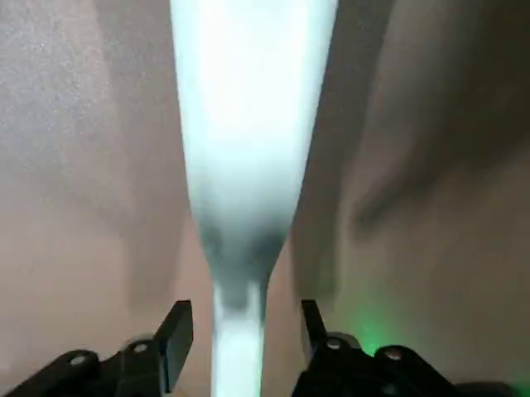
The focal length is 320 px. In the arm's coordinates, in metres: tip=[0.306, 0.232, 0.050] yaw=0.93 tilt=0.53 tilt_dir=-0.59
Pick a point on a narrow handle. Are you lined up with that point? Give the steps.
Narrow handle: at (238, 330)
Spot straight below the gripper: (248, 312)
Gap right in the image ≈ -0.003 m
Gap up in the image ≈ 0.011 m (as if seen from straight overhead; perspective puts the point's pixel below the landing spot)
Image right, in the arm's axes = (cos(yaw), sin(yaw)) = (cos(0.93), sin(0.93)) = (0.598, 0.802)
Image up, in the arm's axes = (-sin(yaw), cos(yaw)) = (-0.802, 0.598)
Move = gap right · image right + gap up · image up = -0.003 · (0.598, 0.802) + 0.011 · (-0.802, 0.598) = (-0.011, 0.004) m
Target = tip + move = (0.306, 0.232) + (-0.011, 0.004) = (0.295, 0.236) m
Length of the move = √((-0.011)² + 0.004²) = 0.012 m
Lined up (within 0.02 m)? 0.012 < 0.02, so yes
